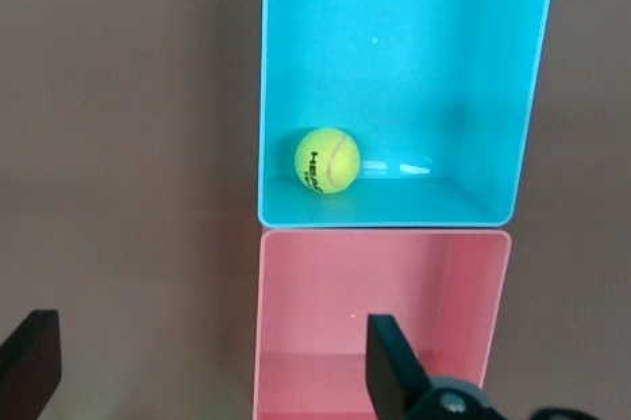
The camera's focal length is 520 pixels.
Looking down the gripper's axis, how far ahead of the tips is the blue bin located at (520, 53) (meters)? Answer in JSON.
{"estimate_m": 0.314}

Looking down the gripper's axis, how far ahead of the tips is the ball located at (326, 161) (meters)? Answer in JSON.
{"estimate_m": 0.365}

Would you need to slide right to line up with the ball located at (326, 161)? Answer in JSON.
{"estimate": true}

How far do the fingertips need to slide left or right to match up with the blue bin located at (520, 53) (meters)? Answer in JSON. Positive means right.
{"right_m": 0.255}

